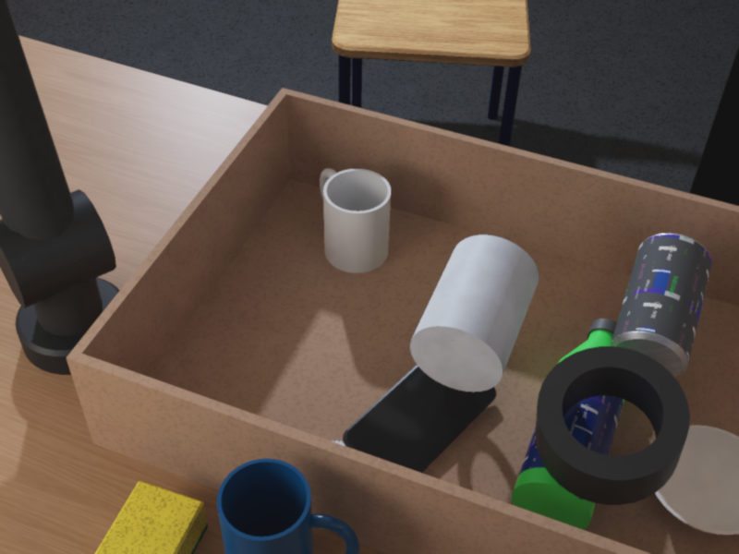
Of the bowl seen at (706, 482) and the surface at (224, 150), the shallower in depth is the bowl seen at (706, 482).
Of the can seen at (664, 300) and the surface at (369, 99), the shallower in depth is the can seen at (664, 300).
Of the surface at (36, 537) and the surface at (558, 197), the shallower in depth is the surface at (36, 537).
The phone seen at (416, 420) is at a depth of 86.7 cm.
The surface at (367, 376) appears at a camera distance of 93.0 cm.
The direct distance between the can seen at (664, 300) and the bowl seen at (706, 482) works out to 16.2 cm.
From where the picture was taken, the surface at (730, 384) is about 93.2 cm away.
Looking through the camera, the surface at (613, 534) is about 82.0 cm away.
